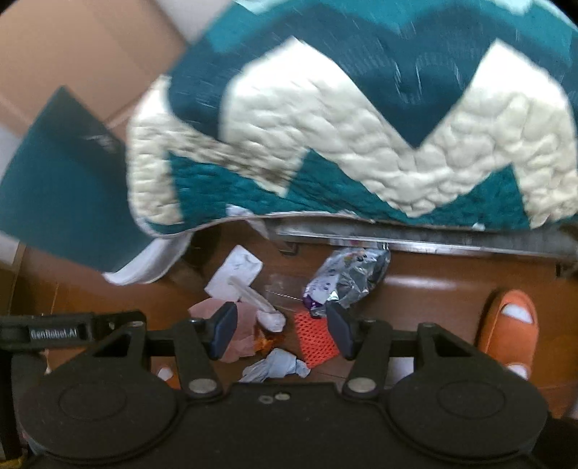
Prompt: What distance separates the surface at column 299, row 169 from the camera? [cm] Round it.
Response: 20 centimetres

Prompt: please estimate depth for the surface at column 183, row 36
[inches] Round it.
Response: 20 inches

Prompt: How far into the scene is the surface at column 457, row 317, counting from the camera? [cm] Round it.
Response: 37 centimetres

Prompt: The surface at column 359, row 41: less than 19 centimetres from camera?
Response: yes

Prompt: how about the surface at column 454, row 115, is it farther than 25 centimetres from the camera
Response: no

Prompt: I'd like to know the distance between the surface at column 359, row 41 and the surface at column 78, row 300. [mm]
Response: 1106 millimetres

